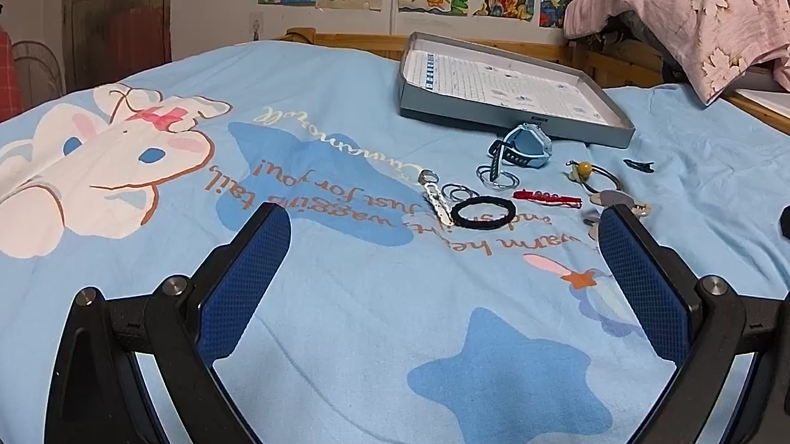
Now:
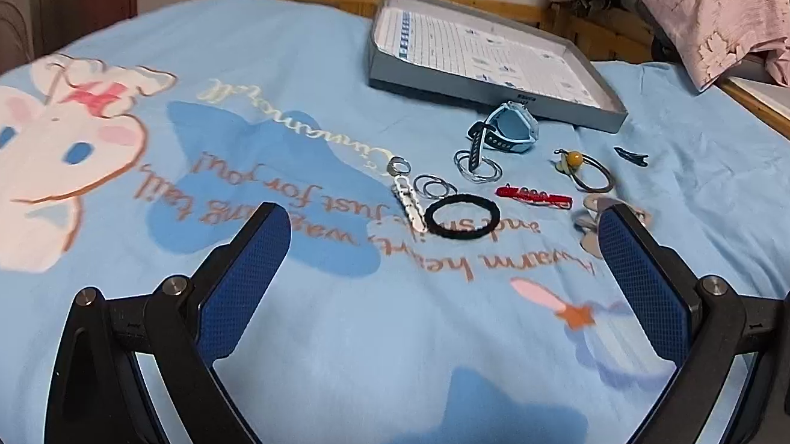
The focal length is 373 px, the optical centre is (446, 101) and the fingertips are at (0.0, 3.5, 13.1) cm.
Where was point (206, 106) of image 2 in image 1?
[262, 126]
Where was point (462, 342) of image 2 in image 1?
[480, 294]
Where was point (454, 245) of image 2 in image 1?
[476, 233]
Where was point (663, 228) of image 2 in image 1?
[665, 220]
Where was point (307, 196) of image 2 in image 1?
[351, 195]
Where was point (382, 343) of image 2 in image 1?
[414, 293]
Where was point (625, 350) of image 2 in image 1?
[624, 306]
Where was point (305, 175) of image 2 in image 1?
[349, 181]
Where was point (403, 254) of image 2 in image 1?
[432, 234]
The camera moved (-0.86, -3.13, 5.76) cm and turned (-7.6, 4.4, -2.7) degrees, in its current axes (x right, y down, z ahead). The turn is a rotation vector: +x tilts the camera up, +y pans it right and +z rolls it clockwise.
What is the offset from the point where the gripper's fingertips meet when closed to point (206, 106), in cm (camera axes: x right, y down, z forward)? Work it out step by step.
In image 1: (262, 126)
Lens distortion: large, but it has little effect on this depth
Without the rotation = (262, 126) rotated by (7.6, -4.4, 2.7) degrees = (225, 67)
Parallax in y = 67 − 106 = -39 px
Pixels from centre = 67 − 101 = -34 px
Depth = (focal length × move down − pixels from centre × move ahead) / parallax = (373 × (-3.13) − (-34) × 5.76) / (-39) = (-1167.49 − (-195.84)) / (-39) = -971.65 / (-39) = 24.9 cm
Right of the camera ≈ -18.9 cm
Down from the camera ≈ 0.4 cm
From the fingertips = (right, down, depth) − fingertips = (-18.9, 0.4, 24.9) − (0.0, 3.5, 13.1) = (-18.9, -3.1, 11.8) cm
Is that point where the fingertips would close? no
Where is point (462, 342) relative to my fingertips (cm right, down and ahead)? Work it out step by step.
In image 1: (480, 294)
Lens distortion: too large to triangulate
Estimated depth ≈ 15.9 cm
Right of the camera ≈ 0.8 cm
Down from the camera ≈ 12.1 cm
From the fingertips = (right, down, depth) − fingertips = (0.8, 12.1, 15.9) − (0.0, 3.5, 13.1) = (0.8, 8.6, 2.8) cm
Is that point where the fingertips would close? no
